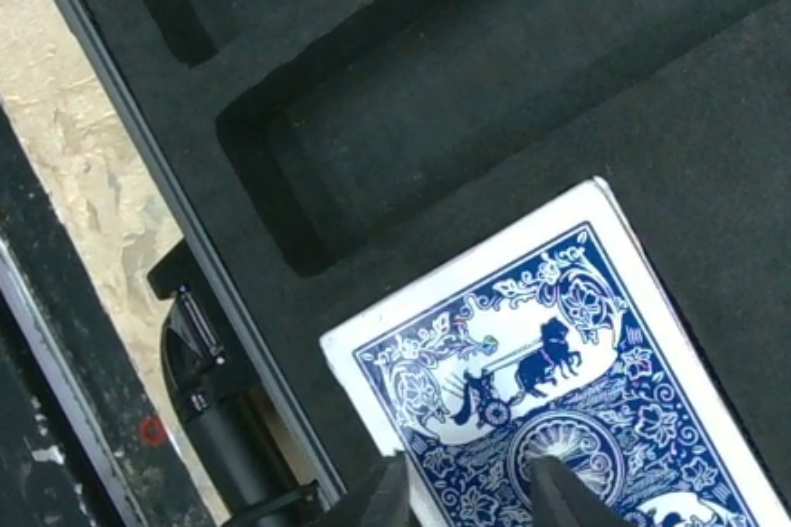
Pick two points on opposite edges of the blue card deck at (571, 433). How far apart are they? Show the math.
True size ≈ 6.4 cm
Opposite edges: (420, 518), (700, 361)
Size in pixels = √((700 - 420)² + (518 - 361)²) = 321 px
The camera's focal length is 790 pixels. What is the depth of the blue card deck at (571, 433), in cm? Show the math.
Distance = focal length × true size / size in pixels = 790 × 6.4 / 321 = 15.8 cm
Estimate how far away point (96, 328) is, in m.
0.25
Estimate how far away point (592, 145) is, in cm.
15.2
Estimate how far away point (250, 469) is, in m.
0.21
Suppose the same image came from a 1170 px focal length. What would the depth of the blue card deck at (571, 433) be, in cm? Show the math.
Distance = focal length × true size / size in pixels = 1170 × 6.4 / 321 = 23.3 cm
